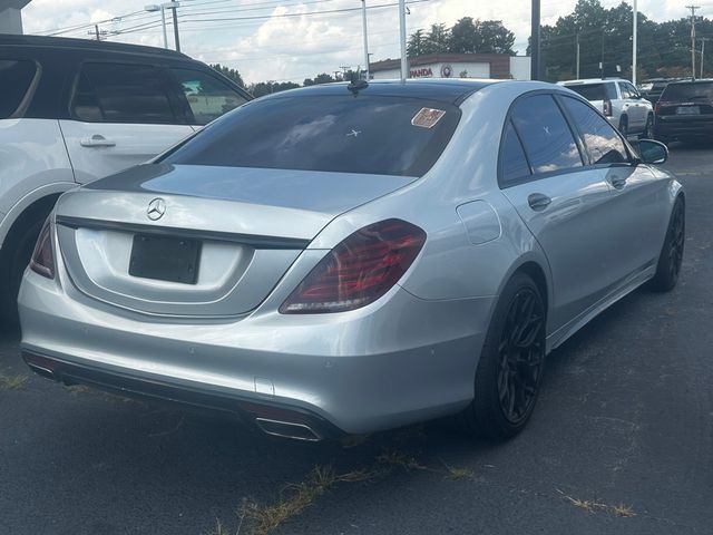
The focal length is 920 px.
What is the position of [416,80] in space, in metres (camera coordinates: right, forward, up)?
(0.30, 4.66, 0.95)

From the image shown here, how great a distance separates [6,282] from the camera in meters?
5.55

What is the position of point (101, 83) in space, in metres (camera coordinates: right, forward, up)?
(-1.73, 6.22, 1.25)

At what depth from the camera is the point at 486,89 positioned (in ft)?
14.4

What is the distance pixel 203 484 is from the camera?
12.1ft

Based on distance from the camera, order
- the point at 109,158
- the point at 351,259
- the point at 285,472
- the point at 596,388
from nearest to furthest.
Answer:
1. the point at 351,259
2. the point at 285,472
3. the point at 596,388
4. the point at 109,158

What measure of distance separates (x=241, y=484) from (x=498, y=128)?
1941 mm

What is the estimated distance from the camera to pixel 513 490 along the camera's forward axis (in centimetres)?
358

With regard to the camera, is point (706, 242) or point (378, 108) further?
point (706, 242)

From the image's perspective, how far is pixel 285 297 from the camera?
10.4 ft

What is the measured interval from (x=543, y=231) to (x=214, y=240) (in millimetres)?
1658

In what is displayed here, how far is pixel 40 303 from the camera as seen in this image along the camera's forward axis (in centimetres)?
371

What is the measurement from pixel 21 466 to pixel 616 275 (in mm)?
3409

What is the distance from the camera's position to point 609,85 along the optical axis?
22.5m

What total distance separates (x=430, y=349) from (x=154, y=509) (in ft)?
3.97

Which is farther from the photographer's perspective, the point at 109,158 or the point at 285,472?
the point at 109,158

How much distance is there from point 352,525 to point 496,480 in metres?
0.67

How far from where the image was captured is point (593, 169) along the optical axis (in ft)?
16.8

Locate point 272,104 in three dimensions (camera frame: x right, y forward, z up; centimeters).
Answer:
(-43, 465, 83)

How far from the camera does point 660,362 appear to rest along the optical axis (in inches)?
204

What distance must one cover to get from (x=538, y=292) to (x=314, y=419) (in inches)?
58.6

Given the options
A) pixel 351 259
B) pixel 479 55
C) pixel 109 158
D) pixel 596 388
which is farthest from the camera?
pixel 479 55
